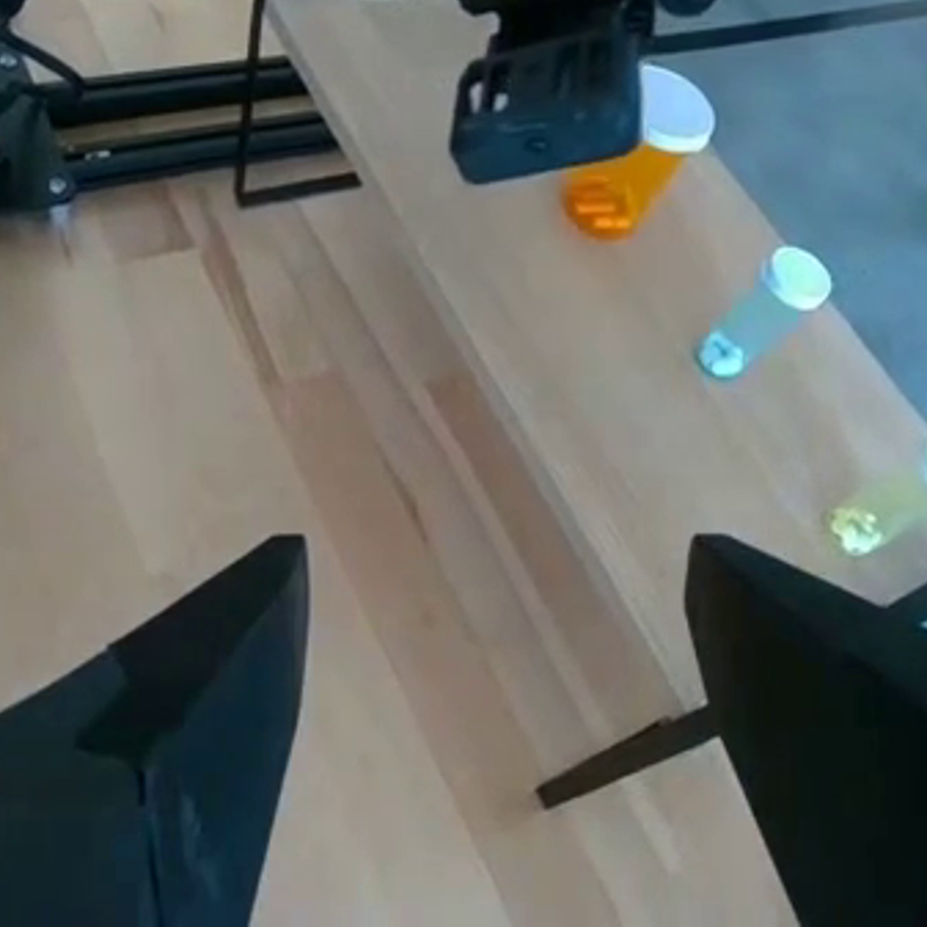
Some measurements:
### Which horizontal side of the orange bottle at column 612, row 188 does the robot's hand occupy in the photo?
Left.

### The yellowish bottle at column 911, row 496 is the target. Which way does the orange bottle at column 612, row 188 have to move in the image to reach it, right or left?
Right.

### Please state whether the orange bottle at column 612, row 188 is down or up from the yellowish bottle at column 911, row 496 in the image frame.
Up.

